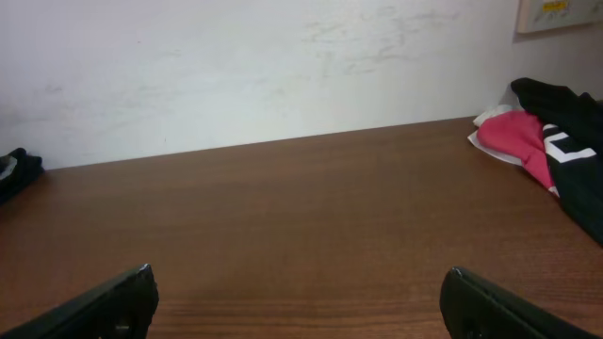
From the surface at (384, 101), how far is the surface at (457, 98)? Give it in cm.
Approximately 13.7 centimetres.

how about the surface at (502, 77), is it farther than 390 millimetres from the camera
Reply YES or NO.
YES

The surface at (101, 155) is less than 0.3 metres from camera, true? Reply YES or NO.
NO

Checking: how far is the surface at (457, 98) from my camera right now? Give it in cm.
It's roughly 58.4 centimetres from the lens.

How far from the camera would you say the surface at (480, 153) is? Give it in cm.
Estimated at 47.0 centimetres.

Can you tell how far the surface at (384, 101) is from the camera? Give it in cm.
Its depth is about 59.6 centimetres.

